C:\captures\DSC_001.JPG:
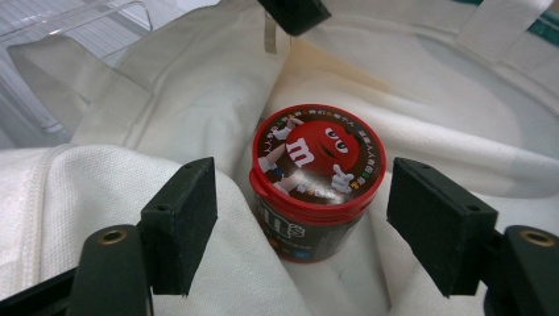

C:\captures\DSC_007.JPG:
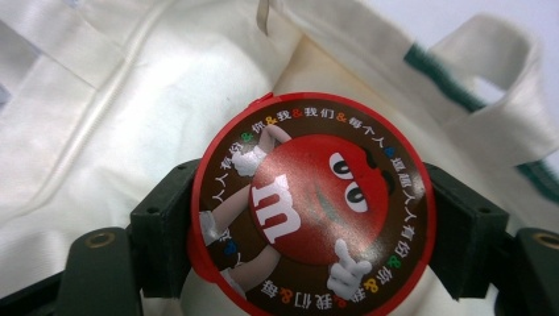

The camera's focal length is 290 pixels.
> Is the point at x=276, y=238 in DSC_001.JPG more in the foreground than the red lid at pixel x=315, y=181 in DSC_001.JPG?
No.
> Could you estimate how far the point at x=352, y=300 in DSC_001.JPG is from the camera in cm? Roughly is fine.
Roughly 17 centimeters from the viewpoint.
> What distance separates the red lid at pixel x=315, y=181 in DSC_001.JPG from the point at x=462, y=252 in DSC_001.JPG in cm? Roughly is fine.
Around 7 centimeters, point to point.
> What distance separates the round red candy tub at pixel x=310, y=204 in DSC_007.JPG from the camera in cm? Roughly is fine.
Close to 6 centimeters.
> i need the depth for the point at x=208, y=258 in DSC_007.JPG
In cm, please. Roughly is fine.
Estimated at 6 centimeters.
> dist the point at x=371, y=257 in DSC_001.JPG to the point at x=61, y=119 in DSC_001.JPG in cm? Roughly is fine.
Close to 26 centimeters.
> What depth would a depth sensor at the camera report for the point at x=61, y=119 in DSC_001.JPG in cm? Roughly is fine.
Somewhere near 23 centimeters.
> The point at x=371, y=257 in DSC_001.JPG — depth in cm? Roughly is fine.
Around 18 centimeters.
